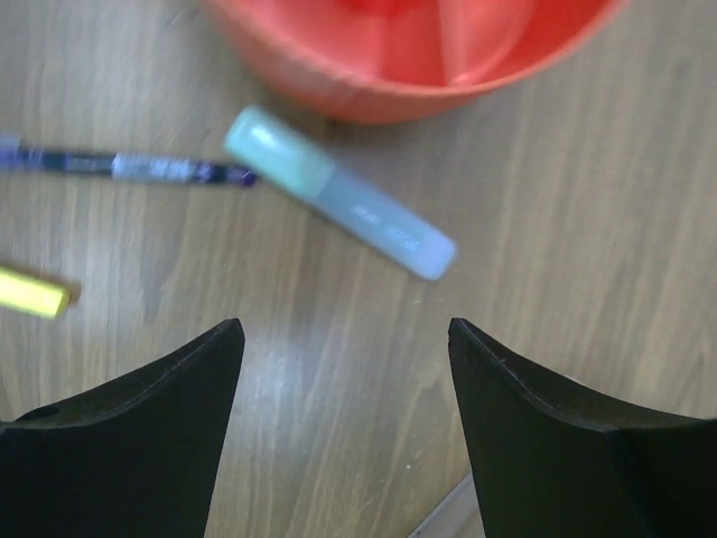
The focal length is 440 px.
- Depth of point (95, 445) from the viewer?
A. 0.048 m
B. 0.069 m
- B. 0.069 m
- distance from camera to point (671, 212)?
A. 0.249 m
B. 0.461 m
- A. 0.249 m
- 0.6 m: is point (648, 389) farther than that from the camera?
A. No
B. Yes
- A. No
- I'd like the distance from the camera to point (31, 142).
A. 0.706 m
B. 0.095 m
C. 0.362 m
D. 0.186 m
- D. 0.186 m
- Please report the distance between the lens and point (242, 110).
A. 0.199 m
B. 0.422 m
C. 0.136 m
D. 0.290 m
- A. 0.199 m
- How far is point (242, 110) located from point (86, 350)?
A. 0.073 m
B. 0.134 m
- B. 0.134 m
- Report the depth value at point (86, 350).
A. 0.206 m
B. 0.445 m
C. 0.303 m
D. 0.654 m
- A. 0.206 m
